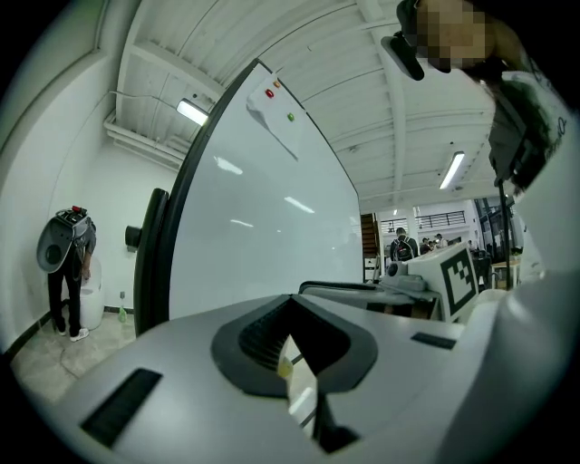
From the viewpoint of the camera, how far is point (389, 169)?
7.138 feet

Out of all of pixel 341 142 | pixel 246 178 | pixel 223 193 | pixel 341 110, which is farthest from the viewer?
pixel 341 142

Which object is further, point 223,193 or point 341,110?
point 341,110

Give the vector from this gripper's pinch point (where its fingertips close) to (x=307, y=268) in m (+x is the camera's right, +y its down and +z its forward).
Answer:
(0.038, 0.048, 0.241)

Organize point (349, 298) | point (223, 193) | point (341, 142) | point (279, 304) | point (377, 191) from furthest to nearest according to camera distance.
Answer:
1. point (377, 191)
2. point (341, 142)
3. point (223, 193)
4. point (349, 298)
5. point (279, 304)

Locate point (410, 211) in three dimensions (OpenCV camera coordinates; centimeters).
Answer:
(353.8, -54.9, 322.5)

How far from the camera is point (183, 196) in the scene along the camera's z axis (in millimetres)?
143

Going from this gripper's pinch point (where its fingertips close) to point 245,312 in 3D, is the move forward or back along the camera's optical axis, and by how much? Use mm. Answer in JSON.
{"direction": "back", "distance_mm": 36}

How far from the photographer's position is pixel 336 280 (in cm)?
50.8

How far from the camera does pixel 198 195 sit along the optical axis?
0.159 meters

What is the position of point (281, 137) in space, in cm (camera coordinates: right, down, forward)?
(-2.2, -24.1, 31.4)

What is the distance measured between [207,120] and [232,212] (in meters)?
0.159

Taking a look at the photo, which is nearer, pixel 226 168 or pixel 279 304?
pixel 279 304

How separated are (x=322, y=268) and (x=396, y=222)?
4518 mm

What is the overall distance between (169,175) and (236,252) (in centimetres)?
264.5

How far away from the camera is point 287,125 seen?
346mm

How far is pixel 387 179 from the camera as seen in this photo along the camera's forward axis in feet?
8.062

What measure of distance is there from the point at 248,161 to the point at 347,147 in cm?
228.6

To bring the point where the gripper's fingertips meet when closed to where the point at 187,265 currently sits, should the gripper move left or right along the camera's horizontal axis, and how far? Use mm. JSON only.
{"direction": "left", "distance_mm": 133}

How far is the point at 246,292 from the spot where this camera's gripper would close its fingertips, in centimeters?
12.9

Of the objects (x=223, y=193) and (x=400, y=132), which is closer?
(x=223, y=193)

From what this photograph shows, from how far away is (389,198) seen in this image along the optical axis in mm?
3071

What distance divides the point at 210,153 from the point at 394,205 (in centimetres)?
444.6

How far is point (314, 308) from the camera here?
82mm

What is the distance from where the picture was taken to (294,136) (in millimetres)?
365

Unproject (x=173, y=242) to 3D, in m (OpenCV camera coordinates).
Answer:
(-0.135, 0.014, 0.131)

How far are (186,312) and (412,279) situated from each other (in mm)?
265
